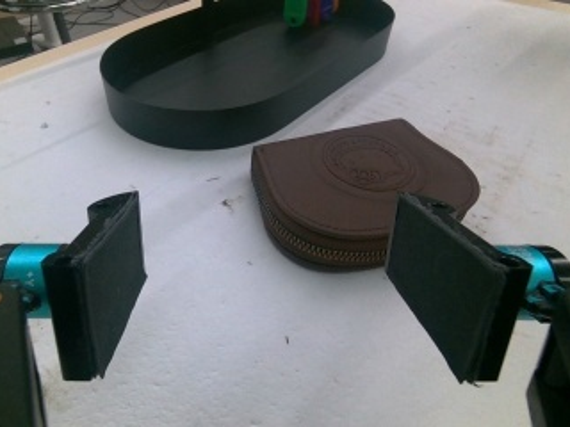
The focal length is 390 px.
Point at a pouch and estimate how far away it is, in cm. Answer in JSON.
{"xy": [366, 191], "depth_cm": 18.5}
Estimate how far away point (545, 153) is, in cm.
25.2
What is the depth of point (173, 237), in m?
0.201
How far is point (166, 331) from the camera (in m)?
0.163
